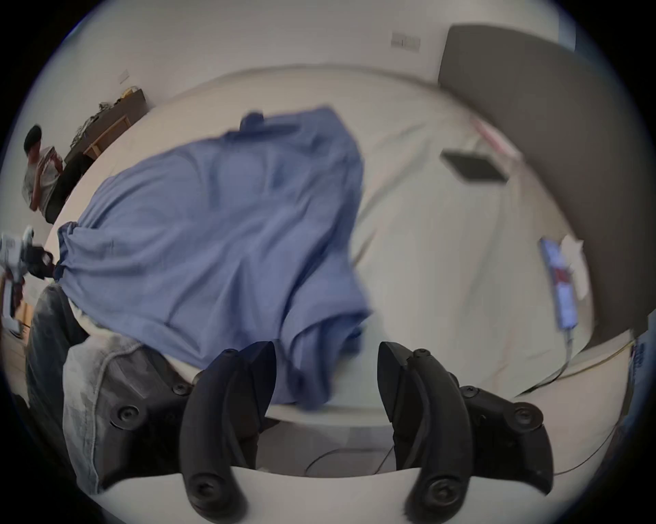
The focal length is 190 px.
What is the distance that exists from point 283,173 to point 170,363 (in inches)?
11.14

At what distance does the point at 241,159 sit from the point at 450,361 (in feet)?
1.321

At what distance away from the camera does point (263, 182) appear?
26.2 cm

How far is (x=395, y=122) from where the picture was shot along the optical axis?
0.996 feet

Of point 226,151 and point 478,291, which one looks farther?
point 226,151

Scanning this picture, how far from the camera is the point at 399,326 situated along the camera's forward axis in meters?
0.149

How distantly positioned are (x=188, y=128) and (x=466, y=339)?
629 millimetres

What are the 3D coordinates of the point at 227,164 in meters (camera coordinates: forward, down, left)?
(0.284, -0.172, 0.178)

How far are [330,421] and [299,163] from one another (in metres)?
0.314

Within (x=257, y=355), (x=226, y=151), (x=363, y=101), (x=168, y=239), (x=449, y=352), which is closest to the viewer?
(x=257, y=355)

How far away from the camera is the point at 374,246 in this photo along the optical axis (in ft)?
0.587

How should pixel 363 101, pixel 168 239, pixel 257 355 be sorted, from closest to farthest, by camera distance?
pixel 257 355, pixel 168 239, pixel 363 101

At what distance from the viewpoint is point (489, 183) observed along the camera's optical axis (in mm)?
250

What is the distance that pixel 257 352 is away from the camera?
112mm

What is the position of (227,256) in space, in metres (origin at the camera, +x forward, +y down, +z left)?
(0.201, -0.007, 0.115)

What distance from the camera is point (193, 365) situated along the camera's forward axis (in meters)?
0.149

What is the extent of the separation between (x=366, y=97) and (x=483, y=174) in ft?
1.120

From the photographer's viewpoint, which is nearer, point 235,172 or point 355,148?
point 355,148

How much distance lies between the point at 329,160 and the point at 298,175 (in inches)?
2.61

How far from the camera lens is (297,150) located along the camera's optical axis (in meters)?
0.235

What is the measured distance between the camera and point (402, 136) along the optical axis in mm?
278

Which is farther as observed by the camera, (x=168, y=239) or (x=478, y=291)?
(x=168, y=239)

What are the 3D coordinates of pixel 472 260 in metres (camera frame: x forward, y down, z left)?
(0.179, -0.003, -0.161)
